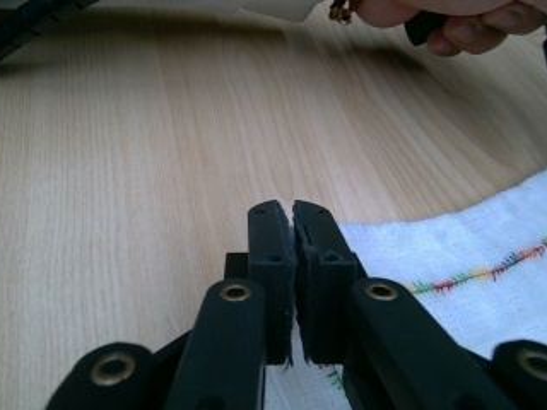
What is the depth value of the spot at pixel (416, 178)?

The spot at pixel (416, 178) is at a depth of 7.3 in.

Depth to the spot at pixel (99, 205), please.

The spot at pixel (99, 205) lies at roughly 5.7 in from the camera.

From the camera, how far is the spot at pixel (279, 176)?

The spot at pixel (279, 176) has a depth from the camera of 6.7 in.

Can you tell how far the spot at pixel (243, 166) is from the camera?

The distance between the lens and the spot at pixel (243, 166) is 6.6 in.

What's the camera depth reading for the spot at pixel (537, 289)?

The image puts the spot at pixel (537, 289) at a depth of 6.5 in.

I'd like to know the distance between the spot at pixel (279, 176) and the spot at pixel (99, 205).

Taking depth into account, the spot at pixel (279, 176) and the spot at pixel (99, 205) are 3.0 in apart.

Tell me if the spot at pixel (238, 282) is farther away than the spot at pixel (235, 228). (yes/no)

No.

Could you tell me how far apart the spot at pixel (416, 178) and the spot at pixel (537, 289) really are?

The real-world distance between the spot at pixel (416, 178) and the spot at pixel (537, 289) is approximately 2.7 in.

